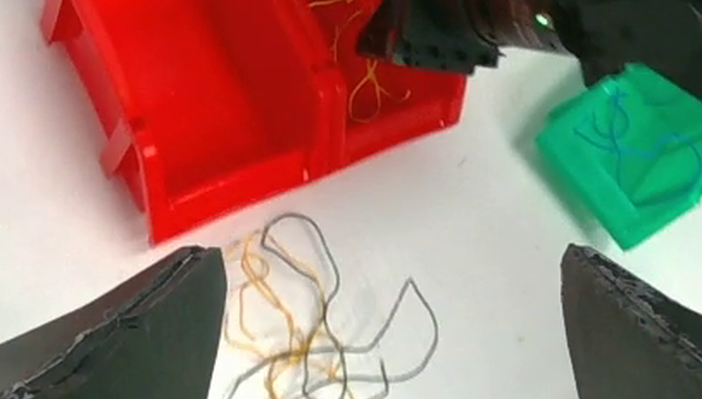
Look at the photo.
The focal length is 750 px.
Prompt: Distance of the spot at [525, 177] from the lens in inches?
Response: 23.3

Prompt: What's the z-distance of the spot at [314, 337] from the camera in inches?
Response: 18.6

Prompt: Estimate the extra distance from the camera to the spot at [368, 220] compared with the spot at [659, 23]. Measure in inches.
Response: 9.0

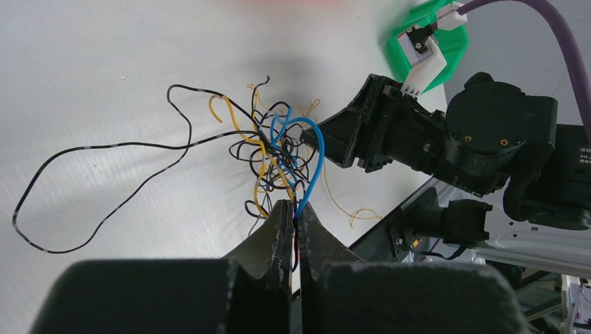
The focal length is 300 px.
Prompt: Distance of the spot at [563, 260] from the lens in inches?
Response: 16.2

Prompt: What's the z-distance of the spot at [21, 84] from the camera in inches?
Response: 9.1

Prompt: Estimate the extra distance from the camera to the spot at [417, 224] compared with the spot at [489, 121]. Measure in inches.
Response: 14.9

